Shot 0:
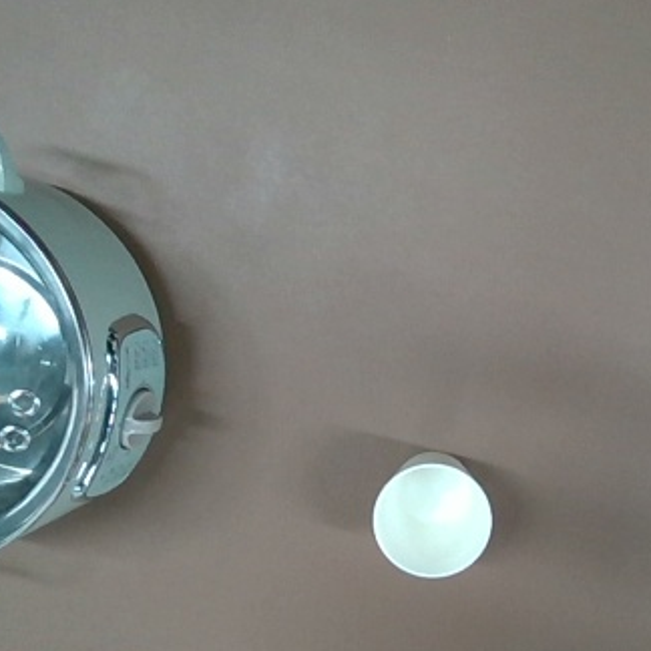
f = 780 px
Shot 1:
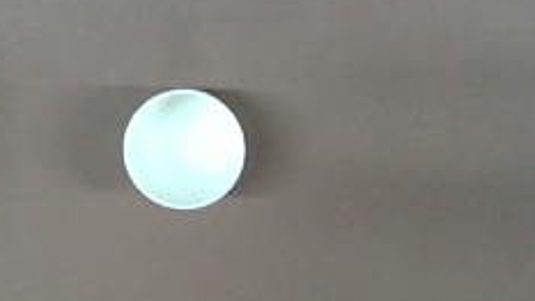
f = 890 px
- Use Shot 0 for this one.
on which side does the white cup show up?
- Right
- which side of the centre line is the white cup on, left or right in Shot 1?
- Left
